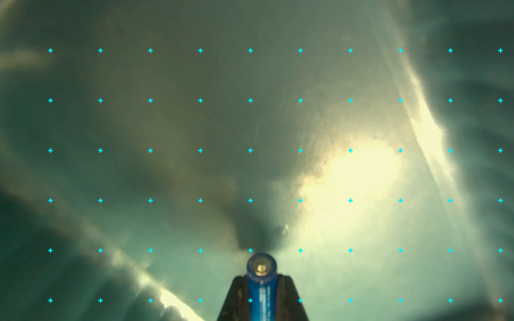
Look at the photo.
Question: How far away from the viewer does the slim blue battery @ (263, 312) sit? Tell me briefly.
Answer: Depth: 3.6 in.

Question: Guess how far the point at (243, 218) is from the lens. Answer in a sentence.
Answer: The depth is 4.1 in.

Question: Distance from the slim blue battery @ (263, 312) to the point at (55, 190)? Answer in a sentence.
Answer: My estimate is 3.5 in.

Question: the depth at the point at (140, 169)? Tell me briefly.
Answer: Approximately 3.8 in.

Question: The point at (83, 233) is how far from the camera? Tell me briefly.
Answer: Roughly 4.3 in from the viewpoint.

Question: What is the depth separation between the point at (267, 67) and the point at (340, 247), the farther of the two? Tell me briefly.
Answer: Around 1.3 in, I think.

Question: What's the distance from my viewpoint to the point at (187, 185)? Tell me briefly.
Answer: 3.9 in or so.

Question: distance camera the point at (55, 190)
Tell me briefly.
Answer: 4.0 in.

